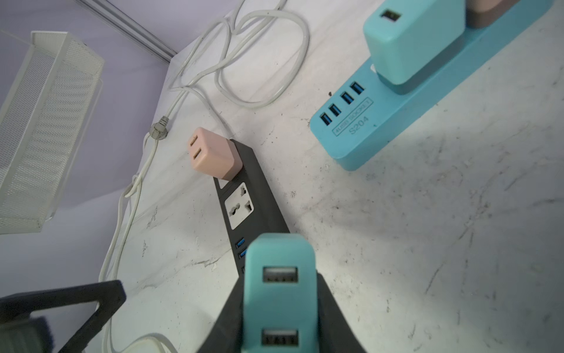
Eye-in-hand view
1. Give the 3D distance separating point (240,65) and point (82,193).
The distance is about 487 millimetres.
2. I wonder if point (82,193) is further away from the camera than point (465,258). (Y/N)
Y.
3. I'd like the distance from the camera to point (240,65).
I'd estimate 331 millimetres.
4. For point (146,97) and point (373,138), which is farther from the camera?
The more distant is point (146,97).
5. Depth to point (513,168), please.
Approximately 114 millimetres.
